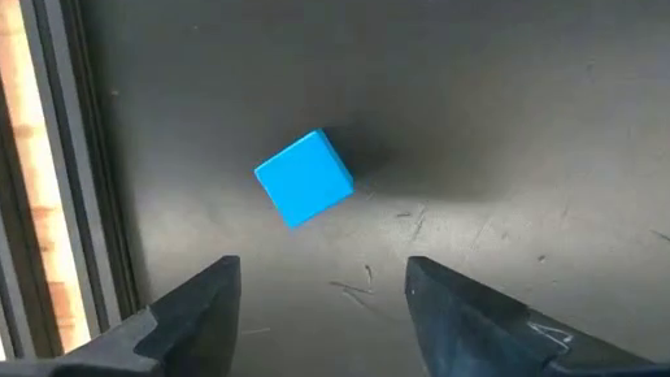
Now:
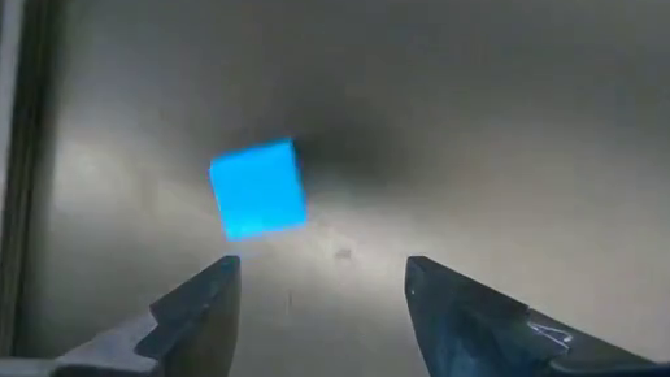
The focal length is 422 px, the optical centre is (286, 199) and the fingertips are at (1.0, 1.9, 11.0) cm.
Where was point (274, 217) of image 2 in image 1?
[322, 195]
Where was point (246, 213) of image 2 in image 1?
[297, 199]
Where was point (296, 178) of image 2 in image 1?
[334, 156]
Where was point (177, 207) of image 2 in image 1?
[242, 217]
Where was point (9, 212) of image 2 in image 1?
[114, 264]
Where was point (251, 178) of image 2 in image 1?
[291, 166]
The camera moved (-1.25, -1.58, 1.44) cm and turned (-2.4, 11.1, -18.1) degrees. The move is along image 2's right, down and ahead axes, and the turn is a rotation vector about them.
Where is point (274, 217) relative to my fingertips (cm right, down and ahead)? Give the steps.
In image 1: (322, 195)
Lens distortion: small
Without the rotation = (322, 195) rotated by (2.4, -11.1, 18.1) degrees = (244, 176)
Shift in y = 176 − 217 = -41 px
Pixels from centre = 176 − 199 = -23 px
Depth = (focal length × move down − pixels from centre × move ahead) / shift = (422 × (-1.58) − (-23) × 1.44) / (-41) = (-666.76 − (-33.12)) / (-41) = -633.64 / (-41) = 15.5 cm
Right of the camera = (x − centre x) × depth / focal length = (274 − 286) × 15.5 / 422 = -0.4 cm
Down from the camera = (y − centre y) × depth / focal length = (217 − 199) × 15.5 / 422 = 0.7 cm
Offset = (right, down, depth) − fingertips = (-0.4, 0.7, 15.5) − (1.0, 1.9, 11.0) = (-1.4, -1.2, 4.5) cm
Between the fingers? no
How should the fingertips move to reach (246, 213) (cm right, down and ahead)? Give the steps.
In image 1: (297, 199)
Lens distortion: small
Without the rotation = (297, 199) rotated by (2.4, -11.1, 18.1) degrees = (218, 172)
Shift in y = 172 − 213 = -41 px
Pixels from centre = 172 − 199 = -27 px
Depth = (focal length × move down − pixels from centre × move ahead) / shift = (422 × (-1.58) − (-27) × 1.44) / (-41) = (-666.76 − (-38.88)) / (-41) = -627.88 / (-41) = 15.3 cm
Right of the camera = (x − centre x) × depth / focal length = (246 − 286) × 15.3 / 422 = -1.5 cm
Down from the camera = (y − centre y) × depth / focal length = (213 − 199) × 15.3 / 422 = 0.5 cm
Offset = (right, down, depth) − fingertips = (-1.5, 0.5, 15.3) − (1.0, 1.9, 11.0) = (-2.5, -1.4, 4.3) cm
Between the fingers? no
